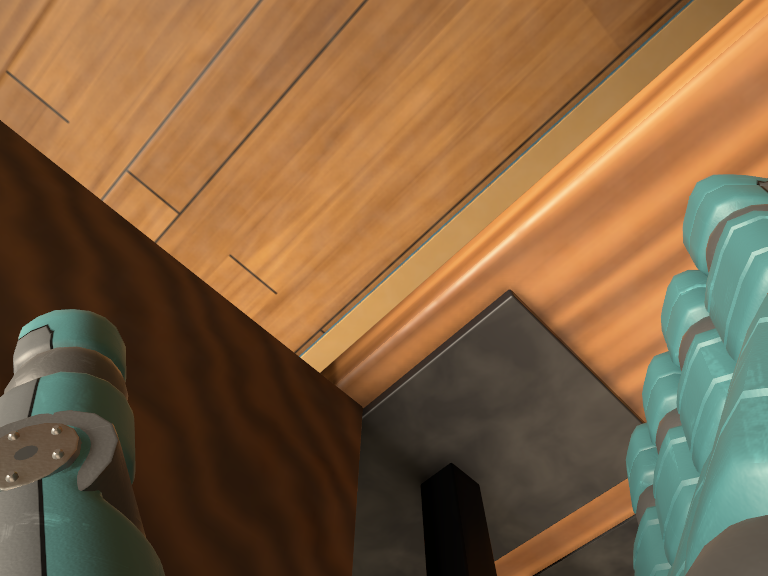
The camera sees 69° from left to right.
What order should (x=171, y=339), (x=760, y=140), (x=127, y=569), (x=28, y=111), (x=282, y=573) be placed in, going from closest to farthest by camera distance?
(x=127, y=569) < (x=282, y=573) < (x=171, y=339) < (x=760, y=140) < (x=28, y=111)

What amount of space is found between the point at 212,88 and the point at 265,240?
312mm

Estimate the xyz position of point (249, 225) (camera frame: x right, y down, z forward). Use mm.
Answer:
(-280, -130, 1162)

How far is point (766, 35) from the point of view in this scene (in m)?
0.326

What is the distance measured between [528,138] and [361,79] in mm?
339

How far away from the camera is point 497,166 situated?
3.623ft

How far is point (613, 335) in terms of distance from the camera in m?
0.416

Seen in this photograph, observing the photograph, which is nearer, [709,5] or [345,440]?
[345,440]

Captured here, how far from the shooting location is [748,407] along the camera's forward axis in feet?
0.200

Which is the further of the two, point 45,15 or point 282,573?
point 45,15

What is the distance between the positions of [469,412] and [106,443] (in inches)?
13.78

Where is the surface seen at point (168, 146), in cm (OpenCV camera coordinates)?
(-42.1, -27.7, 109.1)

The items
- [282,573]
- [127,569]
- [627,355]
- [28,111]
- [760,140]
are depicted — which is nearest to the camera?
[127,569]

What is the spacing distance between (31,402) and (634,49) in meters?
1.129

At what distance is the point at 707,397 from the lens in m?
0.118

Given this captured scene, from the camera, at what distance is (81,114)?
1.066 meters

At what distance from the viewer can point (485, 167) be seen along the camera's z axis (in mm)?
1105

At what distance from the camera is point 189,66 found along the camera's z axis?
1.027 m

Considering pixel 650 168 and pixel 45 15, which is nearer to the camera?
pixel 650 168

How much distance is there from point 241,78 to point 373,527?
0.850 meters

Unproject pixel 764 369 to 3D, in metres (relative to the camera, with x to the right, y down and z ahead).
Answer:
(0.045, 0.010, 0.066)

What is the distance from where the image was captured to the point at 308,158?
1100 millimetres

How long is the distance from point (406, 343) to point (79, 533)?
335 millimetres
